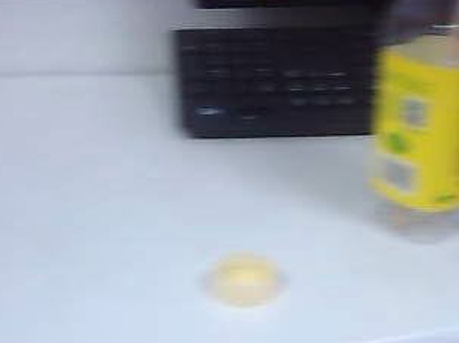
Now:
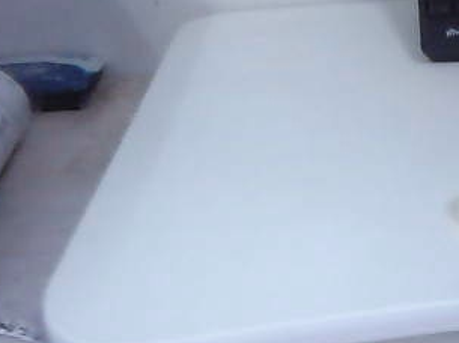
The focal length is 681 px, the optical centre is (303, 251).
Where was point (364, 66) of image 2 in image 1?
[124, 140]
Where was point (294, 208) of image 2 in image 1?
[45, 288]
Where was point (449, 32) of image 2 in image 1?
[204, 111]
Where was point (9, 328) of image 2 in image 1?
out of view
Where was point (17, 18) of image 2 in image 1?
out of view
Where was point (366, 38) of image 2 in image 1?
[127, 112]
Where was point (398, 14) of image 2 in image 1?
[159, 89]
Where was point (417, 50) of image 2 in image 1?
[176, 126]
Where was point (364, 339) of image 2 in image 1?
out of view
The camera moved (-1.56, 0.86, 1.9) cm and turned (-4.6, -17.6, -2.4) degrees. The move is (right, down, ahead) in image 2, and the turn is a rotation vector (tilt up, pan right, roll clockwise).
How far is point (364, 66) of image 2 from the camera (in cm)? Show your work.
Match in image 1: (124, 140)
Lens distortion: small
Without the rotation = (124, 140) rotated by (4.6, 17.6, 2.4) degrees = (342, 84)
Disparity in x = 342 − 364 = -22 px
Pixels from centre = 342 − 303 = 39 px
Depth = (focal length × move right − pixels from centre × move ahead) / disparity = (681 × (-1.56) − 39 × 1.9) / (-22) = (-1062.36 − 74.1) / (-22) = -1136.46 / (-22) = 51.7 cm
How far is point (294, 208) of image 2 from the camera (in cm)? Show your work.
Match in image 1: (45, 288)
Lens distortion: small
Without the rotation = (45, 288) rotated by (4.6, 17.6, 2.4) degrees = (266, 226)
Disparity in x = 266 − 294 = -28 px
Pixels from centre = 266 − 303 = -37 px
Depth = (focal length × move right − pixels from centre × move ahead) / disparity = (681 × (-1.56) − (-37) × 1.9) / (-28) = (-1062.36 − (-70.3)) / (-28) = -992.06 / (-28) = 35.4 cm
